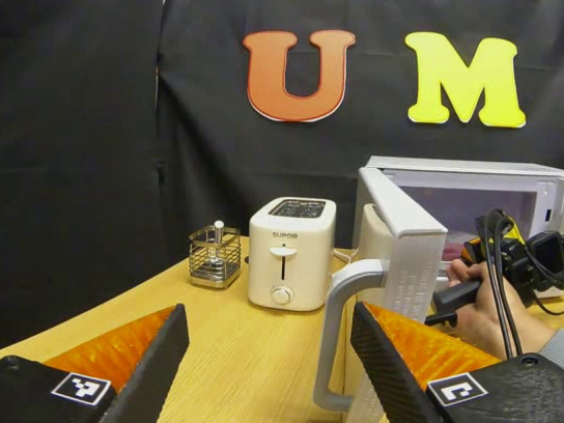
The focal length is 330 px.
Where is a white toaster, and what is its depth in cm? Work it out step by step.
Pixel: (291, 226)
Edge pixels: (249, 250), (332, 256)
Apparent size = sqrt((332 - 249)^2 + (256 - 250)^2) = 83 px
True size: about 11.8 cm
Depth = focal length * true size / apparent size = 330 * 11.8 / 83 = 46.9 cm
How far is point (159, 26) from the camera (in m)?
0.87
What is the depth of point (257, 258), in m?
0.45
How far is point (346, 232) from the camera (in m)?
0.84
